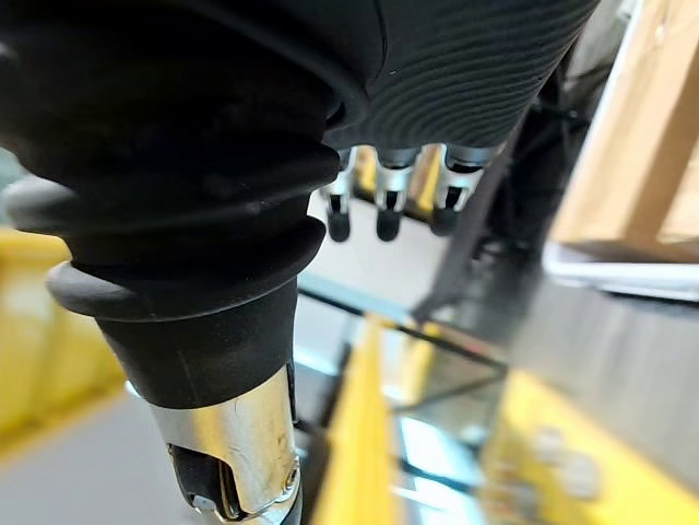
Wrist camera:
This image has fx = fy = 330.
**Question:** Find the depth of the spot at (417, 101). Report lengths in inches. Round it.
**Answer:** I'd estimate 3 inches.

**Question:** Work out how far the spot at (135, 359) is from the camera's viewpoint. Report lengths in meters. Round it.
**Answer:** I'd say 0.07 meters.

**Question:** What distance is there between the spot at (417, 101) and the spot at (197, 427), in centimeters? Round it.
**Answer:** Straight line: 9 centimeters.

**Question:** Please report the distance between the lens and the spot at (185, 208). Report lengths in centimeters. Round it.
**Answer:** About 5 centimeters from the camera.

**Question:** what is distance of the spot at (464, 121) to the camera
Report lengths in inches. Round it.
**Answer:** It's roughly 3 inches from the lens.

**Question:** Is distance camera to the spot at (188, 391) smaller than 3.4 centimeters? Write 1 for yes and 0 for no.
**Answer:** 0

